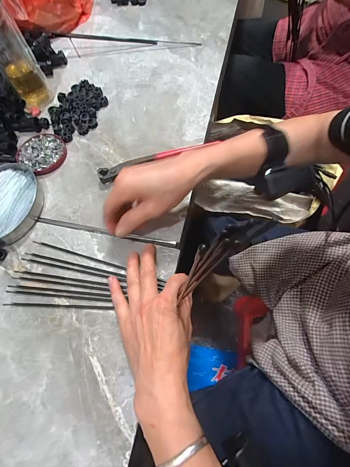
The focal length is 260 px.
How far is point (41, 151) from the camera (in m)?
0.447
